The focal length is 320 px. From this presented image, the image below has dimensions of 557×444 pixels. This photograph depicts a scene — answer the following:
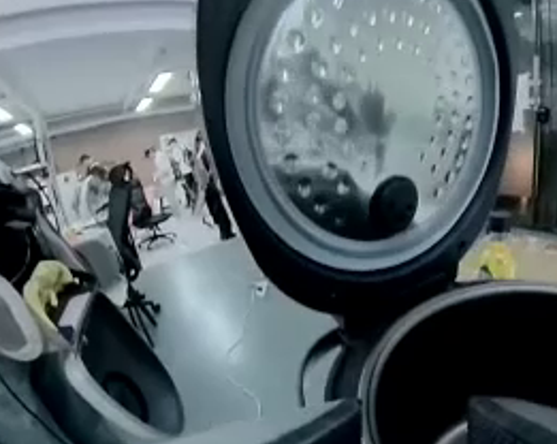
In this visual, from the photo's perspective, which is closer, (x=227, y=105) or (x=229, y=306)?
(x=227, y=105)

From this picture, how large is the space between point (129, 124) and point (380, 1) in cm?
784.4

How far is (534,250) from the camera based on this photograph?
2.019m

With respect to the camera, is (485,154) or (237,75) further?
(485,154)

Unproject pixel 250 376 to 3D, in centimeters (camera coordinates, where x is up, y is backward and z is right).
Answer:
(-78.8, -163.0, -18.0)

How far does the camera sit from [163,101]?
23.844 feet

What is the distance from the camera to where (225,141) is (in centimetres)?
17.0

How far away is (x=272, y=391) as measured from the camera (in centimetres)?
147.8

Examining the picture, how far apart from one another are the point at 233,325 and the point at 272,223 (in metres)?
2.081

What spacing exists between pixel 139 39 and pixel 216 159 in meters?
4.064

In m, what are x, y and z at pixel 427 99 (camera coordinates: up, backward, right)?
(0.095, -0.215, 0.105)

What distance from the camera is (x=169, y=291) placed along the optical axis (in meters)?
2.902

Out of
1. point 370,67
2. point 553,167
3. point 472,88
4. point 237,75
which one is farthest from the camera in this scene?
point 553,167

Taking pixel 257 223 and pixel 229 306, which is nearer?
pixel 257 223

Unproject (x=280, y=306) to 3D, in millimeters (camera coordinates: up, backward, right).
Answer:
(-579, -2247, -2)

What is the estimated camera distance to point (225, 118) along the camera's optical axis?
16.9cm

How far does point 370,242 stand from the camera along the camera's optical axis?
0.753 ft

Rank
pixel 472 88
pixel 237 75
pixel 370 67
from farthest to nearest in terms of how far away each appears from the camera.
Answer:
pixel 472 88
pixel 370 67
pixel 237 75

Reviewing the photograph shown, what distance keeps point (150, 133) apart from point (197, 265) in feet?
16.487

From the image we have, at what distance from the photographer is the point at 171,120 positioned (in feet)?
24.284

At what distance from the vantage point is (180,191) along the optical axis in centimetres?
665.7

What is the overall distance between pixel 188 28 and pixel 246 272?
2563 mm

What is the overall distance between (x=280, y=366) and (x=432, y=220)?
1.589 metres
